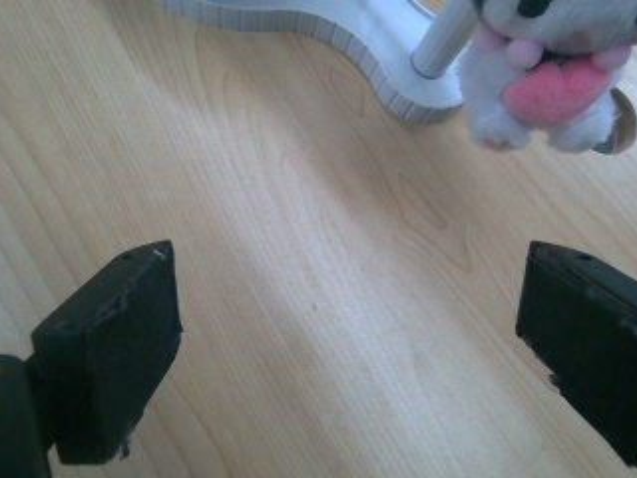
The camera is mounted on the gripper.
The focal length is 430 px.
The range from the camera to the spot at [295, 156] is 0.222 meters.
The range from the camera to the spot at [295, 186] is 0.218 meters.
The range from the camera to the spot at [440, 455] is 0.201 meters.
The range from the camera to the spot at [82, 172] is 0.201 meters.
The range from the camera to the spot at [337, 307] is 0.207 meters.
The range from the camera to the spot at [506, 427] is 0.209 meters.
